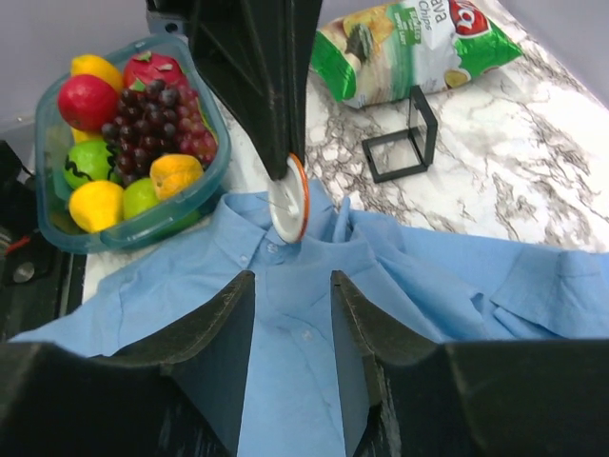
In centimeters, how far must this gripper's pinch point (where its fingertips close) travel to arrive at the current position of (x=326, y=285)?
17.8

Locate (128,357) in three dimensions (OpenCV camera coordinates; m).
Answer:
(-0.033, 0.023, 0.068)

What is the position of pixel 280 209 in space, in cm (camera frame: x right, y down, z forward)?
(-1.3, -1.0, 18.4)

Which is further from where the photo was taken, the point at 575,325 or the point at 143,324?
the point at 143,324

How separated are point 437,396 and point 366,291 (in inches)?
10.63

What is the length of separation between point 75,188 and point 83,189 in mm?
52

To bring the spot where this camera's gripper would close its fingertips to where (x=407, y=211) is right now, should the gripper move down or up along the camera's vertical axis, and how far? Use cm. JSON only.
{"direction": "up", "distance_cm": 4.2}

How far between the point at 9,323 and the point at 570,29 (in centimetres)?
83.3

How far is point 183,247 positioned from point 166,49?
0.353 m

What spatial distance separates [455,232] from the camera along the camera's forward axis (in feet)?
1.367

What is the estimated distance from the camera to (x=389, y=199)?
45.8 cm

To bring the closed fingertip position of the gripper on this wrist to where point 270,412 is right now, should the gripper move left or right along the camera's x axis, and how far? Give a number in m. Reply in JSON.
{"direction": "left", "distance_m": 0.029}

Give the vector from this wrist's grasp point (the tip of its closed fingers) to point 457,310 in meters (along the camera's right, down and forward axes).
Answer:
(0.122, 0.042, 0.138)

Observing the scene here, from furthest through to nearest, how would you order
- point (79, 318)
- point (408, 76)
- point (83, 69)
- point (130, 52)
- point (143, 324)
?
point (130, 52), point (83, 69), point (408, 76), point (79, 318), point (143, 324)

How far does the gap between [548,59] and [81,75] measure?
658 mm

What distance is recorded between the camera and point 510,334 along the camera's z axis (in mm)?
352

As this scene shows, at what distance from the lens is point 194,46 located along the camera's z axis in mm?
180

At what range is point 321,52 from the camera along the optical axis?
1.720ft

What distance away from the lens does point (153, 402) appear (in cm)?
5.3

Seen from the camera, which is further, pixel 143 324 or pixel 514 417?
pixel 143 324

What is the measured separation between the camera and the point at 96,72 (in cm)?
54.3

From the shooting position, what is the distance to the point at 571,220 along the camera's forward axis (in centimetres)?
40.1

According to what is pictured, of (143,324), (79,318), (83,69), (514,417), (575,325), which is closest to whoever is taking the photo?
(514,417)

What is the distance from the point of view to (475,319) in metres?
0.282

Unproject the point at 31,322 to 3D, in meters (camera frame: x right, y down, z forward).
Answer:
(-0.349, 0.116, 0.468)

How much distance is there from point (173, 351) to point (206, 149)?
0.464 m

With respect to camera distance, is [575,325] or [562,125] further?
[562,125]
